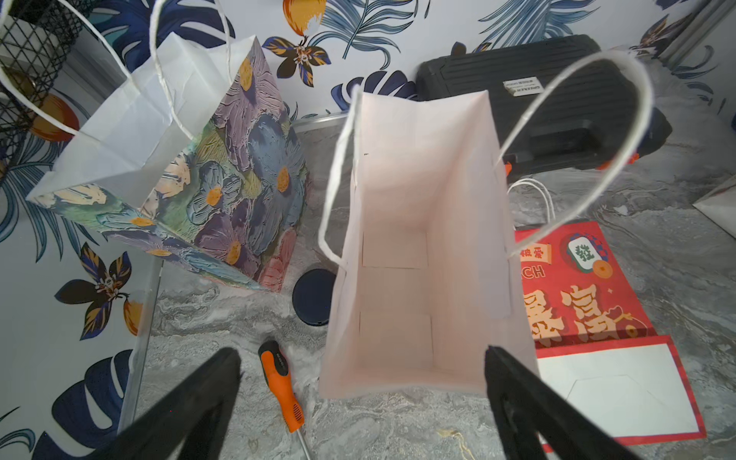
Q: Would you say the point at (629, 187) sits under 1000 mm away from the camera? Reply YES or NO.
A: YES
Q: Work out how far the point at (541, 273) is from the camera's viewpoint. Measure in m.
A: 0.40 m
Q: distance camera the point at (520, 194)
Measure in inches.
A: 18 in
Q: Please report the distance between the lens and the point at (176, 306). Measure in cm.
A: 43 cm
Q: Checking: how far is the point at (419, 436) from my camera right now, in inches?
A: 13 in
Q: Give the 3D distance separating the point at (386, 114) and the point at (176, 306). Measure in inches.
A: 17 in
